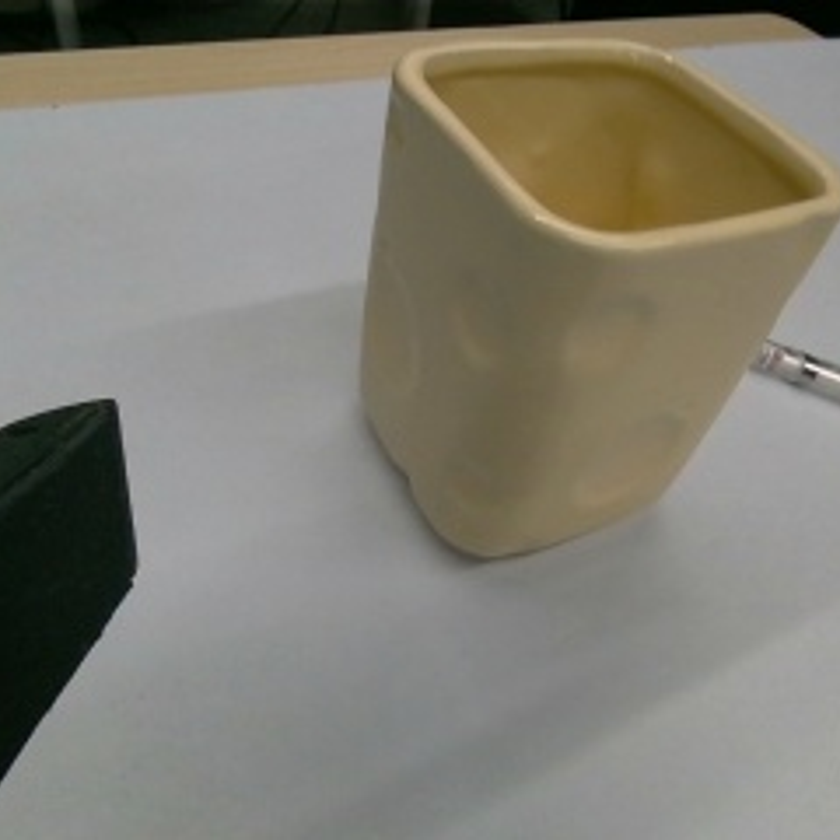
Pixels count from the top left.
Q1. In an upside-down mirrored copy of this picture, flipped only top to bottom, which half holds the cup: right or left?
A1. Right.

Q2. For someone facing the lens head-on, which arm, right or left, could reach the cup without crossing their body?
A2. Left.

